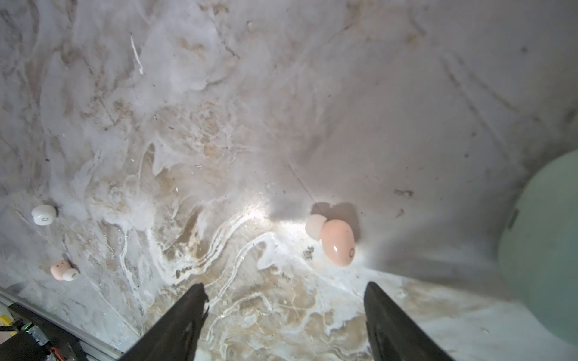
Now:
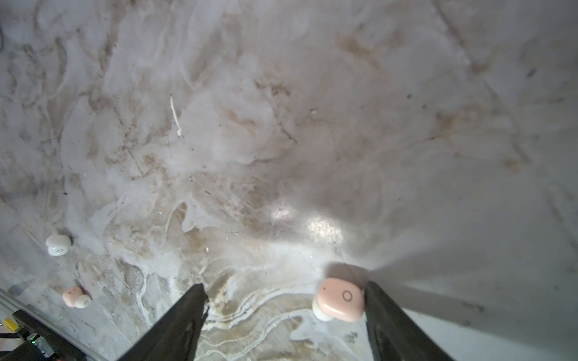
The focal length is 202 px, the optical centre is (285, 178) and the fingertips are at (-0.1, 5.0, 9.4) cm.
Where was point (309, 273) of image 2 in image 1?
[266, 193]
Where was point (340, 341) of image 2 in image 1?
[300, 260]
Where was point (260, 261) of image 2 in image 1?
[223, 191]
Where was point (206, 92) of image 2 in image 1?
[160, 24]
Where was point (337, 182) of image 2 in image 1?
[277, 90]
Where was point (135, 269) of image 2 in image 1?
[116, 228]
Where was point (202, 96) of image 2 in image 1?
[157, 28]
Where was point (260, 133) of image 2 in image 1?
[209, 56]
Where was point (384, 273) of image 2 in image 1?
[328, 176]
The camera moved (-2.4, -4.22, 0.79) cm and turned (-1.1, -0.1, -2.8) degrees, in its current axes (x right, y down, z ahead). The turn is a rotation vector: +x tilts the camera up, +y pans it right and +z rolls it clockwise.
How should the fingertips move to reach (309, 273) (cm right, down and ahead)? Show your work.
Match in image 1: (266, 193)
Lens distortion: small
With the camera's turn undone = (266, 193) rotated by (1.1, 0.1, 2.8) degrees = (266, 188)
Shift in y = 188 − 273 = -85 px
Pixels from centre = 188 − 178 = 10 px
Depth = (focal length × move down − pixels from centre × move ahead) ÷ shift = (202 × (-4.22) − 10 × 0.79) ÷ (-85) = (-852.44 − 7.9) ÷ (-85) = -860.34 ÷ (-85) = 10.1 cm
Right of the camera ≈ 1.2 cm
Down from the camera ≈ 4.5 cm
From the fingertips = (right, down, depth) − fingertips = (1.2, 4.5, 10.1) − (-0.1, 5.0, 9.4) = (1.3, -0.5, 0.7) cm
Would the fingertips close on that exact spot? maybe
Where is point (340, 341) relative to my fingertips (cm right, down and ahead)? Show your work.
Match in image 1: (300, 260)
Lens distortion: small
With the camera's turn undone = (300, 260) rotated by (1.1, 0.1, 2.8) degrees = (296, 256)
Shift in y = 256 − 341 = -85 px
Pixels from centre = 256 − 178 = 78 px
Depth = (focal length × move down − pixels from centre × move ahead) ÷ shift = (202 × (-4.22) − 78 × 0.79) ÷ (-85) = (-852.44 − 61.62) ÷ (-85) = -914.06 ÷ (-85) = 10.8 cm
Right of the camera ≈ 2.9 cm
Down from the camera ≈ 8.2 cm
From the fingertips = (right, down, depth) − fingertips = (2.9, 8.2, 10.8) − (-0.1, 5.0, 9.4) = (3.0, 3.2, 1.4) cm
Would the fingertips close on that exact spot? no
